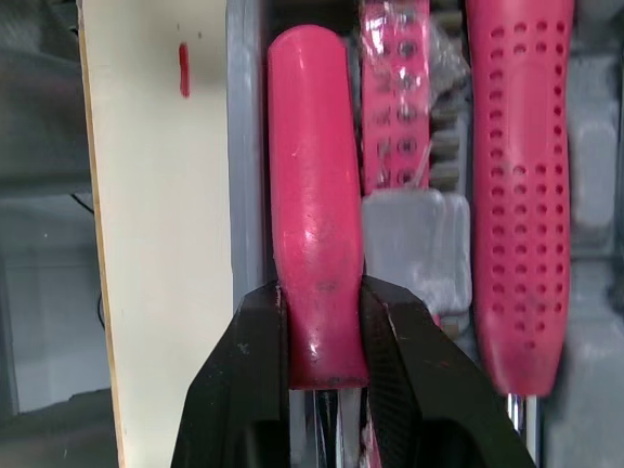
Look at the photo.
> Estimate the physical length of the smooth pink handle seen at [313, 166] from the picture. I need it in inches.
approx. 3.2 in
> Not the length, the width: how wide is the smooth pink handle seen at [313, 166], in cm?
approx. 1.9 cm
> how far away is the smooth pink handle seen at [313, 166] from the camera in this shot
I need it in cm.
approx. 9.0 cm
